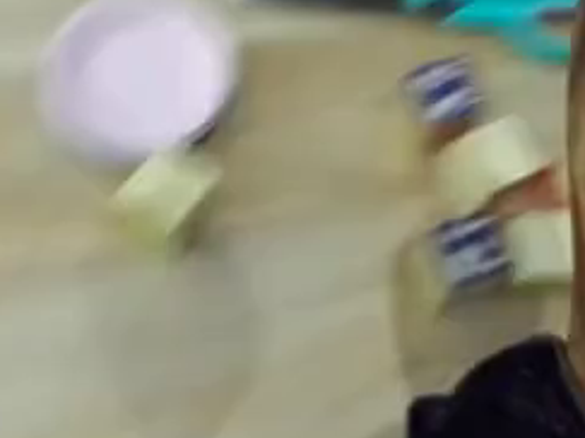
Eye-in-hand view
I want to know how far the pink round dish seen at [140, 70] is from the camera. That's 0.424 m.
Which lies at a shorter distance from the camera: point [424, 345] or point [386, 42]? That's point [424, 345].
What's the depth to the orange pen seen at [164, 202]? I can't find the orange pen in this picture.
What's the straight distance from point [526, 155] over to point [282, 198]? About 0.113 m apart.
